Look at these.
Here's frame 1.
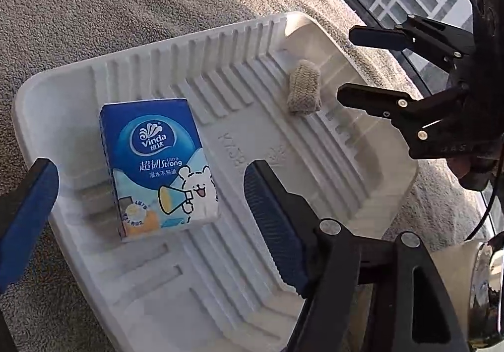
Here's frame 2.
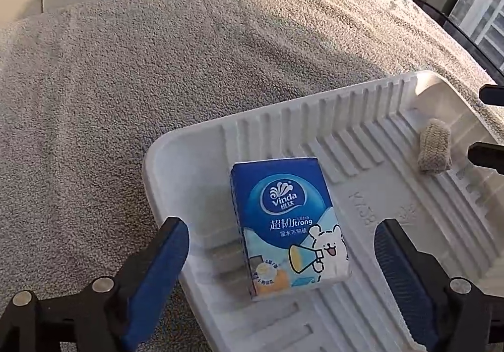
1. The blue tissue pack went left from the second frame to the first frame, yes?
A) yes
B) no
A)
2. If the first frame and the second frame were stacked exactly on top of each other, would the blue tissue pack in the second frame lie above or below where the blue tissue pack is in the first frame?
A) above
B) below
B)
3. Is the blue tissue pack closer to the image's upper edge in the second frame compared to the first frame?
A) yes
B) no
B)
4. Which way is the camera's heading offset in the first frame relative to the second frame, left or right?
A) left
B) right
B)
